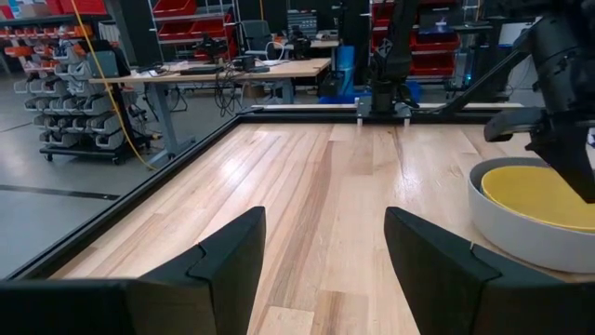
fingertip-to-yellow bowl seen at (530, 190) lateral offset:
26.5 cm right
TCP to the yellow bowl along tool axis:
23.2 cm
